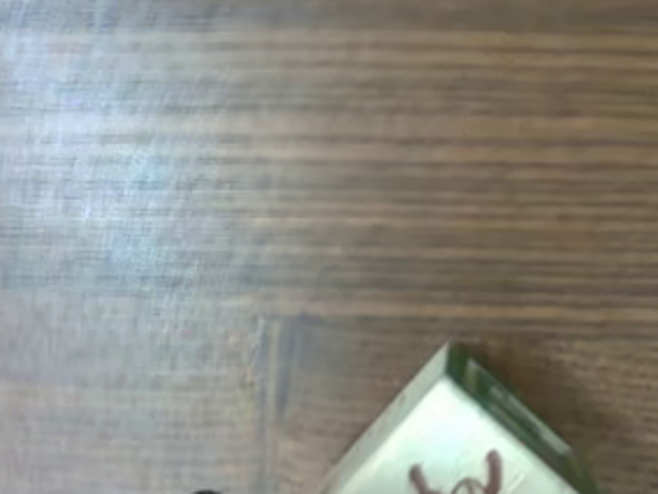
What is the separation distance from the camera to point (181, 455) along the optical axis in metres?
0.134

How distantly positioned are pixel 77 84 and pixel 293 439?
0.230 ft

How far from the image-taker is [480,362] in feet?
0.400

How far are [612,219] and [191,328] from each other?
0.073 m

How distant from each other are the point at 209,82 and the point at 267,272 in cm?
3.3

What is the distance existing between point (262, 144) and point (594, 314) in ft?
0.203

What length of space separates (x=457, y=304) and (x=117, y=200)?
60 mm

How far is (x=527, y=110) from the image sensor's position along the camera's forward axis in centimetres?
12.0

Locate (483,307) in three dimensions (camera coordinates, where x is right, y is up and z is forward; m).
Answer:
(0.025, -0.010, 0.122)

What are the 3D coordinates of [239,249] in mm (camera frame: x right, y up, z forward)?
(-14, 0, 131)

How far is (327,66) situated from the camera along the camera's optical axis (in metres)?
0.127

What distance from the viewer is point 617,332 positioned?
0.117 m

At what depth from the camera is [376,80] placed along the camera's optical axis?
12.6cm

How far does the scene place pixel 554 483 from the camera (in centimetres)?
9.3

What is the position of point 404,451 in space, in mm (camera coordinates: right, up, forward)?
(10, -26, 97)

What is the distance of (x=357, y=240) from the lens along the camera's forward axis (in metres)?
0.127

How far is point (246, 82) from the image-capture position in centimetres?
13.0

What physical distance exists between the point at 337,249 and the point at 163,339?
3.4 cm
